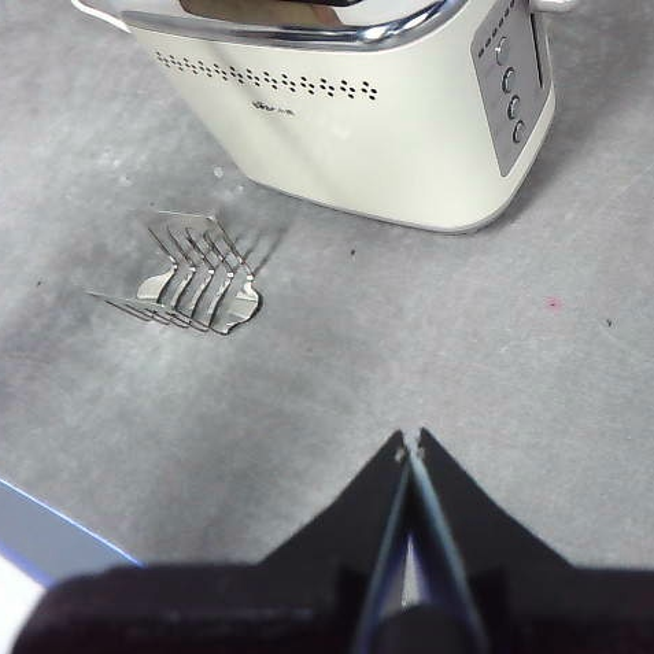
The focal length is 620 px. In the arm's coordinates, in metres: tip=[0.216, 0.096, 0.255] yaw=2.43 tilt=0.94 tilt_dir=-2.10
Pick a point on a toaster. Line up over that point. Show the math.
Toaster: pixel (374, 124)
Going straight down, the gripper lands at: (521, 618)
Error right in the picture ≈ -0.050 m
Error up in the picture ≈ 0.241 m
Picture right, in the arm's axes = (cos(yaw), sin(yaw)) = (cos(2.43), sin(2.43)) = (-0.757, 0.653)
Picture up, in the arm's axes = (-sin(yaw), cos(yaw)) = (-0.653, -0.757)
Move = error right × picture right + error up × picture up = -0.050 × (-0.757, 0.653) + 0.241 × (-0.653, -0.757) = (-0.120, -0.215) m
Goal = tip + move = (0.216, 0.096) + (-0.120, -0.215) = (0.096, -0.119) m
Distance to move = √((-0.120)² + (-0.215)²) = 0.246 m
Lined up before the move (within 0.02 m)? 0.246 ≥ 0.02, so no
